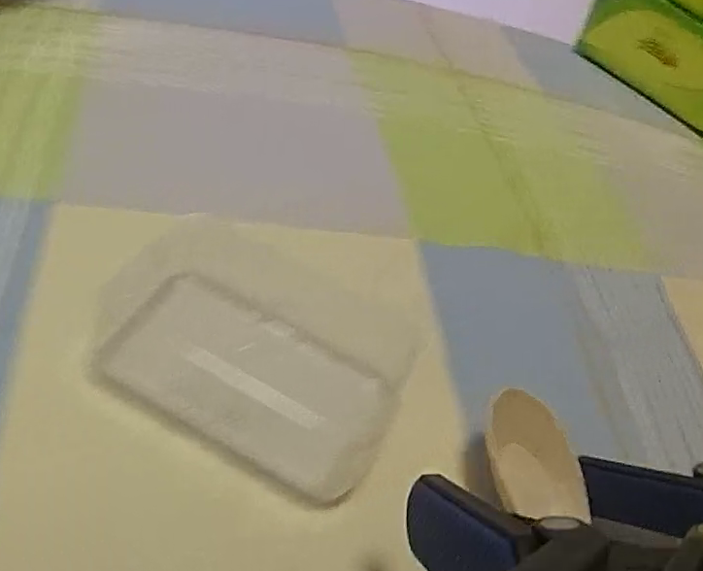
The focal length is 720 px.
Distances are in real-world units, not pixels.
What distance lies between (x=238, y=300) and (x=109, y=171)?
79mm

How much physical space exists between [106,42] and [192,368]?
0.691 feet

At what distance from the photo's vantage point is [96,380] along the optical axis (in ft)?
0.66

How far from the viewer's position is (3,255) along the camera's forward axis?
0.22 metres

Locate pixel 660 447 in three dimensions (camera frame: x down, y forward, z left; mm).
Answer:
(61, 265, -126)

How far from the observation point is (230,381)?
0.22 m

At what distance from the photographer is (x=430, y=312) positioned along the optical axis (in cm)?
27.3

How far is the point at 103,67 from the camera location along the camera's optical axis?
1.063 ft

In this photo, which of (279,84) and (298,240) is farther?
(279,84)

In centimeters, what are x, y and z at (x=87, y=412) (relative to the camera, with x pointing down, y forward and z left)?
(3.6, 19.2, 7.3)

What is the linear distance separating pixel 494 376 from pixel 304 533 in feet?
0.33

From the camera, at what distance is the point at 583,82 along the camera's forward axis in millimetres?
521

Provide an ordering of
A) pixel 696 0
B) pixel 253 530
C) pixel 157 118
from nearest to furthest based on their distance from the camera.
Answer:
pixel 253 530, pixel 157 118, pixel 696 0

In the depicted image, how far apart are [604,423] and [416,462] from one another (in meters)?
0.09

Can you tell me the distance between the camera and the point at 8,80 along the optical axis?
0.29 m

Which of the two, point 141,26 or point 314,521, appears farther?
point 141,26

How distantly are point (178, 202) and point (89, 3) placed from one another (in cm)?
18.2

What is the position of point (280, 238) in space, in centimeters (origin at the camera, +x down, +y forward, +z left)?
(-1.8, 27.3, 2.7)

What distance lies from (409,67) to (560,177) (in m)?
0.11

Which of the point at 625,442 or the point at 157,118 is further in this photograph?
the point at 157,118

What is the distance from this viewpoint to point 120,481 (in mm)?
181

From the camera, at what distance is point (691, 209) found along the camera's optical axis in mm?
431

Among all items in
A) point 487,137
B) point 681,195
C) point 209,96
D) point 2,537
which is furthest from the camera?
point 681,195
